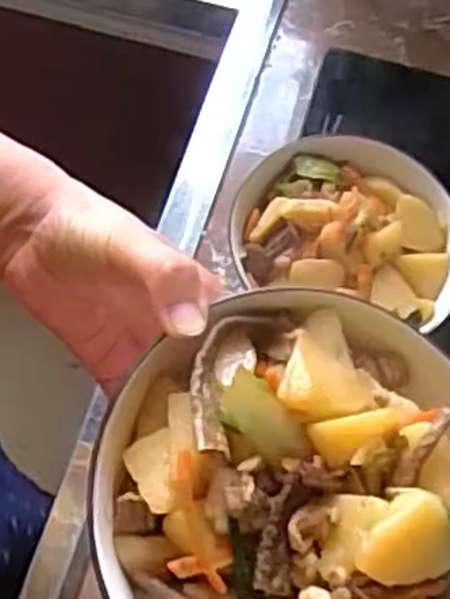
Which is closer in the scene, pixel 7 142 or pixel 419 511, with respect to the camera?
pixel 419 511

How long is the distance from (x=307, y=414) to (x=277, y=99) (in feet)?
1.21

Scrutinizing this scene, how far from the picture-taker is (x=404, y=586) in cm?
29.1

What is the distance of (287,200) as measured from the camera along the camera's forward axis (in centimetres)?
50.6

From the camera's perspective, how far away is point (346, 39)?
0.65m

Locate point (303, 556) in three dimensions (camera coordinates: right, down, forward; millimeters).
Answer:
(25, 82, 295)

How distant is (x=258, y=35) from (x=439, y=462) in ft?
1.47

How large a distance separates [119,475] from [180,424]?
29 millimetres

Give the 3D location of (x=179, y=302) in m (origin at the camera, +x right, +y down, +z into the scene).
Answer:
(-0.017, 0.001, 0.311)

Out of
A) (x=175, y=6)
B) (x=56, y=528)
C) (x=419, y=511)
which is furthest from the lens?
(x=175, y=6)

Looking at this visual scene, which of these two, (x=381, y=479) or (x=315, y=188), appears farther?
(x=315, y=188)

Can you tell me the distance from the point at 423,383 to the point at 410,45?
391 millimetres

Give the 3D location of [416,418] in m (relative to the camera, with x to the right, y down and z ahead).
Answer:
(0.068, 0.041, 0.314)

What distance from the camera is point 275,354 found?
334 mm

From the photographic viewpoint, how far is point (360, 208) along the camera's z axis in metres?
0.49

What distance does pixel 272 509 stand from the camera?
0.30m

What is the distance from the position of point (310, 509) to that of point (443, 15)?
1.596 ft

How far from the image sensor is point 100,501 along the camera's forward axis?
0.31 m

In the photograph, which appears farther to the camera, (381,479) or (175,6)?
(175,6)

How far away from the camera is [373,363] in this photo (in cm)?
34.0

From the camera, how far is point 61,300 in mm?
367

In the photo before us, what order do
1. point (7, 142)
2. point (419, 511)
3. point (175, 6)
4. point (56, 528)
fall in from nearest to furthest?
point (419, 511), point (7, 142), point (56, 528), point (175, 6)

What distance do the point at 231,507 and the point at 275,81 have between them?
1.346 ft
